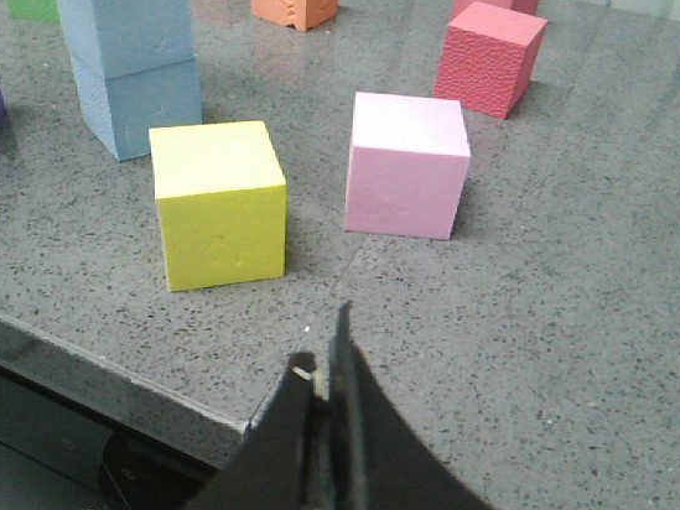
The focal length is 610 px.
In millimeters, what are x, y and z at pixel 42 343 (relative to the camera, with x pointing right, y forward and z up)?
(-140, 286, -42)

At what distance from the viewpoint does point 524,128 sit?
0.468 meters

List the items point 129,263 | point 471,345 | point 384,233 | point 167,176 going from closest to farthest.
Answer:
point 167,176, point 471,345, point 129,263, point 384,233

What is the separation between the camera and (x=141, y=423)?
0.951 feet

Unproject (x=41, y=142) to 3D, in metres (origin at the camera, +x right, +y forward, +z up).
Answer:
(-0.199, 0.399, 0.075)

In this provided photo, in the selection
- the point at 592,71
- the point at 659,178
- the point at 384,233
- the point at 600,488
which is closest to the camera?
the point at 600,488

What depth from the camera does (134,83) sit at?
363mm

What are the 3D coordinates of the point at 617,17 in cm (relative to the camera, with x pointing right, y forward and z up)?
(29.7, 66.1, 25.4)

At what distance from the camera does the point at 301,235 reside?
1.158 ft

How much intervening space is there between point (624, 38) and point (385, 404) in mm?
641

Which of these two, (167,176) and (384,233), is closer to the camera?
(167,176)

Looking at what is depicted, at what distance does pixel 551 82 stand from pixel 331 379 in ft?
1.625

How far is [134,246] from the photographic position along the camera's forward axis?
1.095 feet

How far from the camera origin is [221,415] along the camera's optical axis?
264 millimetres

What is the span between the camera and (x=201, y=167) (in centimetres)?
28.9

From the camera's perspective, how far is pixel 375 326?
0.308 m

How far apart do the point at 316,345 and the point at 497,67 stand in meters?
0.271

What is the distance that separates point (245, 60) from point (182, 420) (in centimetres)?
34.1

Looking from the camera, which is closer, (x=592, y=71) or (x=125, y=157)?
(x=125, y=157)

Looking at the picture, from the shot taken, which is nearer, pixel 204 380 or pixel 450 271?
pixel 204 380

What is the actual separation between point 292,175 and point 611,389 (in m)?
0.220

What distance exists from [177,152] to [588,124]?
13.09 inches

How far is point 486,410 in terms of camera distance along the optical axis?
0.278 metres
